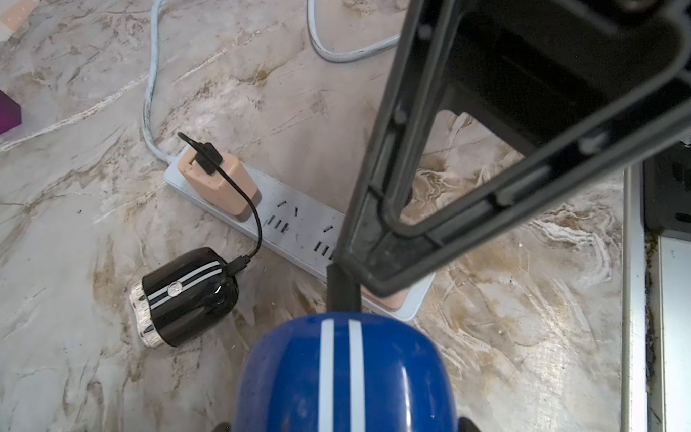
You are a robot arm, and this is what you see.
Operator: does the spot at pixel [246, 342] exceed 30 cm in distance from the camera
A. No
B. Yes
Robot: A
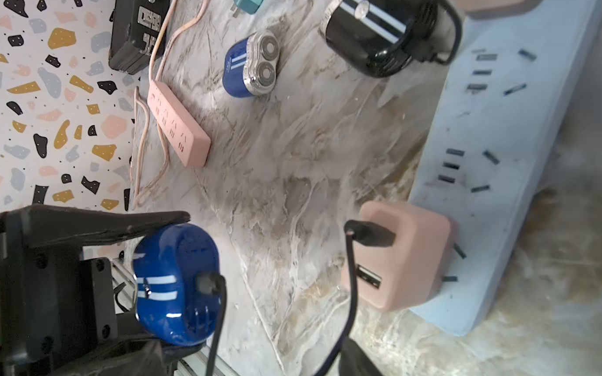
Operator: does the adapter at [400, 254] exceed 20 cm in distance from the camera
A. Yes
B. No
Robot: B
